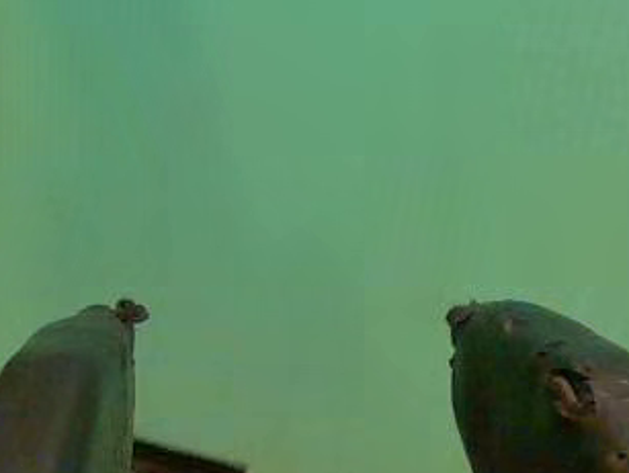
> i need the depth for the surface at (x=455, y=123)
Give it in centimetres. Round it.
Roughly 20 centimetres from the viewpoint.
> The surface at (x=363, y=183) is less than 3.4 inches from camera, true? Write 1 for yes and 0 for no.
0
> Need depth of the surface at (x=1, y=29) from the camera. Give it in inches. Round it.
Approximately 8 inches.
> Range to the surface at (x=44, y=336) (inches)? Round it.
It's about 3 inches away.
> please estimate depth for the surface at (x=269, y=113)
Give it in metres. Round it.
It's about 0.21 metres away.
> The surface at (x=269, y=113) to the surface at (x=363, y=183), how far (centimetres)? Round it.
My estimate is 3 centimetres.
